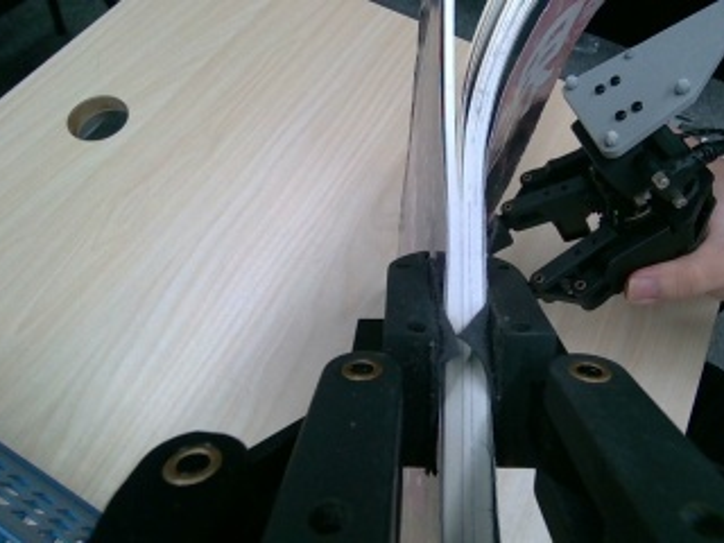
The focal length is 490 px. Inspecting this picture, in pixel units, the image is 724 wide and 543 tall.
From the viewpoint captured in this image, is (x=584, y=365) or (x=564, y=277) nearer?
(x=584, y=365)

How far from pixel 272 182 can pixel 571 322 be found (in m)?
0.257

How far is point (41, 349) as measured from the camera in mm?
353

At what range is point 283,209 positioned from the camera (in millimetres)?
396

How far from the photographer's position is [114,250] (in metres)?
0.385

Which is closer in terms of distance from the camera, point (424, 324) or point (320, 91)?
point (424, 324)

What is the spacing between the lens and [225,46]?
0.475 metres

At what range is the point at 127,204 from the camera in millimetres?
402

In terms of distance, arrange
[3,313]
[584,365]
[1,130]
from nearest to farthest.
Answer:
[584,365], [3,313], [1,130]

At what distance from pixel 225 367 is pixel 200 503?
300 mm

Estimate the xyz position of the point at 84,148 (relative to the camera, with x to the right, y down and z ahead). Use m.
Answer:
(-0.228, -0.102, 0.427)

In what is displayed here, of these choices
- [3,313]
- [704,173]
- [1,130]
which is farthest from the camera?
[1,130]

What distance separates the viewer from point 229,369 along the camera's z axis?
0.341 m

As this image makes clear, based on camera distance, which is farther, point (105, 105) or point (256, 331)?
point (105, 105)

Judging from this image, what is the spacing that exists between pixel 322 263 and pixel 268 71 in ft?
0.676

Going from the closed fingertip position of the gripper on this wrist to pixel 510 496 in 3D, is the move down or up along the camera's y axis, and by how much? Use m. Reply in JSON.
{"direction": "down", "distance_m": 0.133}

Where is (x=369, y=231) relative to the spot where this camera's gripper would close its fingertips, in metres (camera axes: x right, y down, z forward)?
(-0.013, -0.038, 0.273)

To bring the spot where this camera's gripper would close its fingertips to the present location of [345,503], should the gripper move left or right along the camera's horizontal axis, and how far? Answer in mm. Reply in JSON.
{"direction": "left", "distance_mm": 22}

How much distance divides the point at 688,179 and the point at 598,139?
48 millimetres

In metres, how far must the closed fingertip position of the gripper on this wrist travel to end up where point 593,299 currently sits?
0.162

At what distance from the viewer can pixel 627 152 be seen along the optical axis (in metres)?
0.221

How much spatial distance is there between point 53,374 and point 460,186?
13.61 inches

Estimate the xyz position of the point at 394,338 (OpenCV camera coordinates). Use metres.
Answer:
(0.006, 0.011, 0.081)

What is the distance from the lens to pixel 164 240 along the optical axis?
38.7 centimetres

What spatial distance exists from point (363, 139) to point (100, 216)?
21.6cm

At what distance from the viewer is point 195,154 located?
42.1 centimetres

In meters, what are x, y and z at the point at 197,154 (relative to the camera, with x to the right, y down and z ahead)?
(-0.135, -0.097, 0.421)
